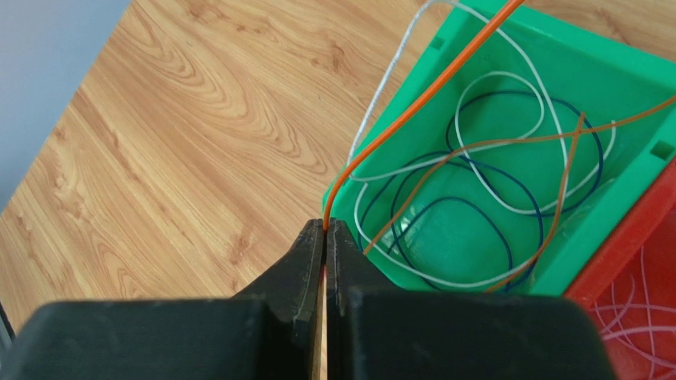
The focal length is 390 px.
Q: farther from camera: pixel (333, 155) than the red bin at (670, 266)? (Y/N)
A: Y
